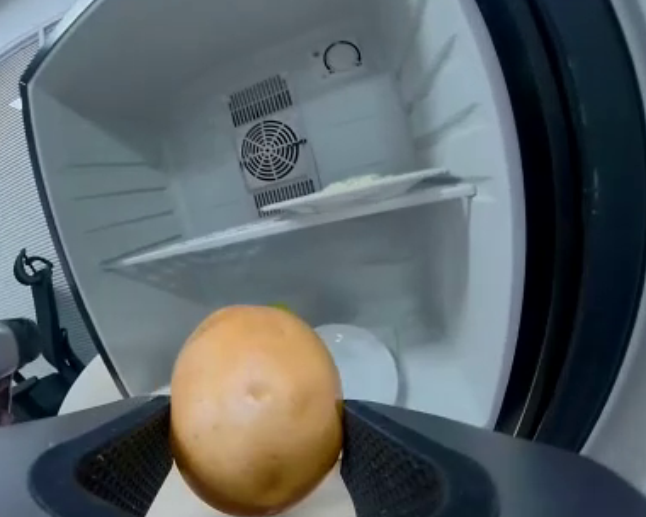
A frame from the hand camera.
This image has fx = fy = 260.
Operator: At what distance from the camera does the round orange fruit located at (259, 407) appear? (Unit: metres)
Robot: The camera is 0.064 metres from the round orange fruit located at (259, 407).
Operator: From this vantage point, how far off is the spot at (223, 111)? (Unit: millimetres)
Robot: 319 millimetres.
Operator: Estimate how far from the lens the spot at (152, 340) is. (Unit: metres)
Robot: It's 0.271 metres away.
